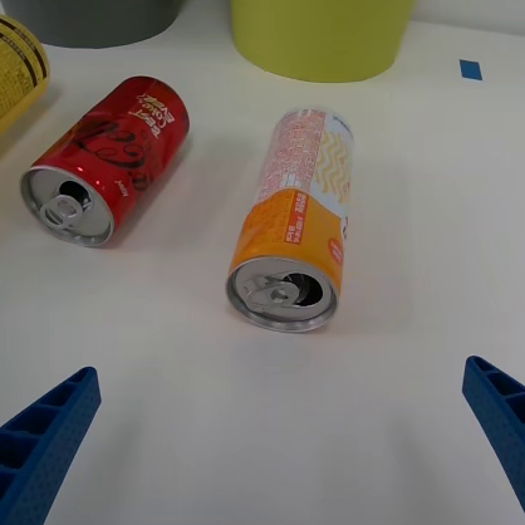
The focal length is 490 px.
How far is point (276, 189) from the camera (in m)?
0.245
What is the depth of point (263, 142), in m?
0.355
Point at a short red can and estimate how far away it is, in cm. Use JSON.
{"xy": [89, 184], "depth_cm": 24.1}
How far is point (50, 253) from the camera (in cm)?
26.6
